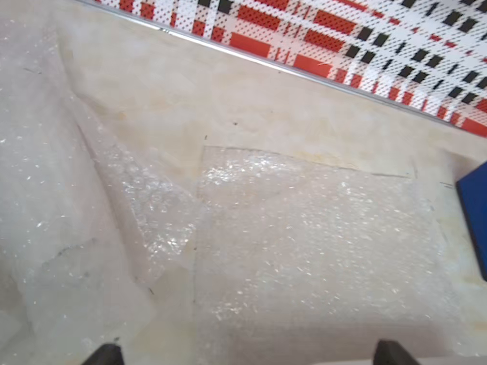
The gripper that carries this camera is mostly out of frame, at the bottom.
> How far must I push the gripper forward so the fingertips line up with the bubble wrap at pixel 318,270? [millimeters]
About 196mm, forward only.
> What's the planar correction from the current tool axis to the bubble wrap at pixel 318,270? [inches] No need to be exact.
Move 3in to the right and 6in down.
